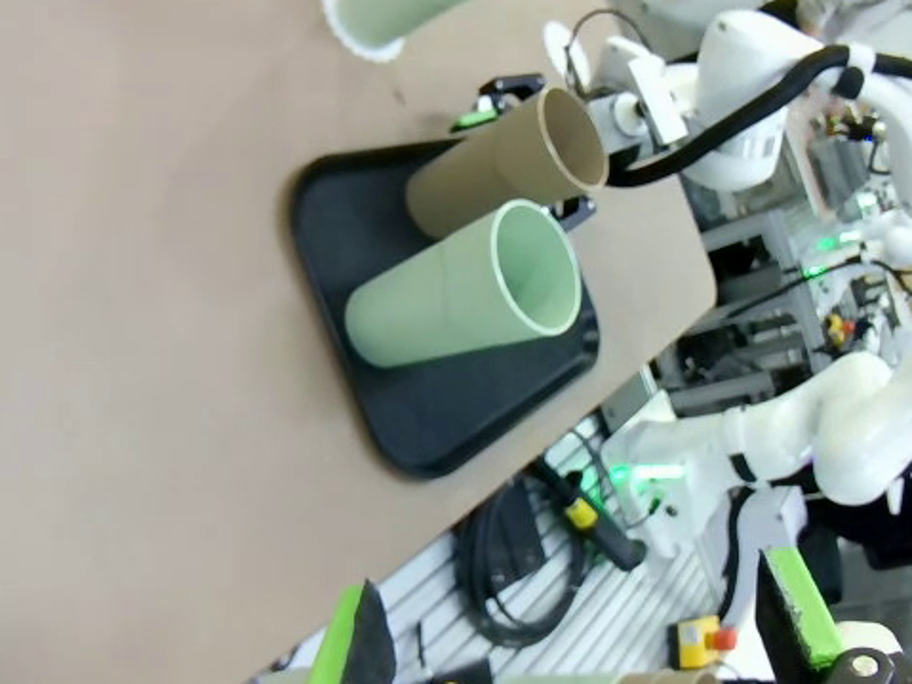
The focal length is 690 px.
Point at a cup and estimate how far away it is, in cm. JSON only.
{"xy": [463, 296], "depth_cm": 41.1}
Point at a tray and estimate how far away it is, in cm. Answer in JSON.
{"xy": [433, 414], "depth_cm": 54.8}
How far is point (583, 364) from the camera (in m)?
0.716
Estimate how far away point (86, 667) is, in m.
0.288
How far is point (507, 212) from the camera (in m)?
0.417
